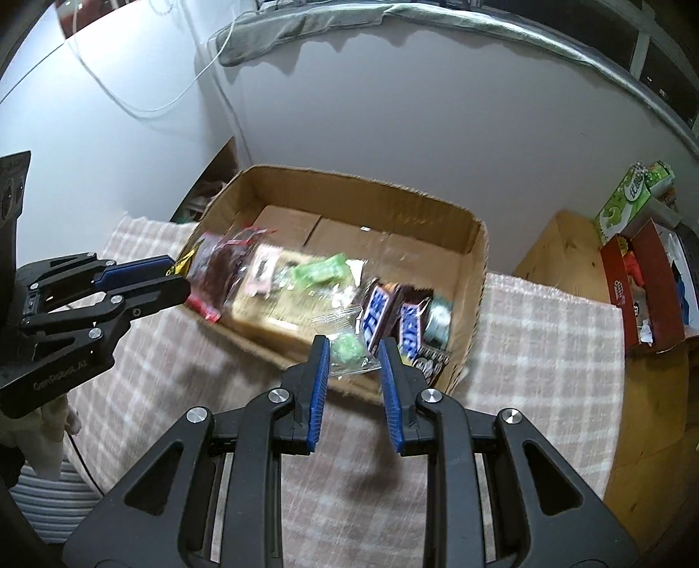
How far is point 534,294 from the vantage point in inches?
9.21

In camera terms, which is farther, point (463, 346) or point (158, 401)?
point (158, 401)

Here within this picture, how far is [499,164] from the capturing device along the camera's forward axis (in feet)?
1.800

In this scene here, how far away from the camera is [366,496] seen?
0.549 ft

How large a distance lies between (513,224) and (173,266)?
841 mm

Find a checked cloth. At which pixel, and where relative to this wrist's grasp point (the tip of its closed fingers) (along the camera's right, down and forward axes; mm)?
(542, 341), offset (188, 28, 81)

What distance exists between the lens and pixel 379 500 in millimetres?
165

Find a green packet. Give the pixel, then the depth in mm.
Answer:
(319,271), 222 mm

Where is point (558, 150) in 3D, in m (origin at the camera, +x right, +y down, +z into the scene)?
(0.488, -0.295, 0.438)

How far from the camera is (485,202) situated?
0.675m

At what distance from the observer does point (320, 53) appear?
417 mm

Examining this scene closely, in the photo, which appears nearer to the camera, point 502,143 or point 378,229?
point 378,229

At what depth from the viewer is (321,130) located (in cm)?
61.2

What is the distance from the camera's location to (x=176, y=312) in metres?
0.265

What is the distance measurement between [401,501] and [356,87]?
678 millimetres

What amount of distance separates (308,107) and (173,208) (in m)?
0.408

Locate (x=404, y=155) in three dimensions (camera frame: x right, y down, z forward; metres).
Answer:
(0.135, -0.304, 0.622)

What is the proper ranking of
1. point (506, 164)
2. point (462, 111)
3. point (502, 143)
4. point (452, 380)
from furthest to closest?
point (506, 164) > point (502, 143) > point (462, 111) > point (452, 380)

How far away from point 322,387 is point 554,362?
0.242 metres
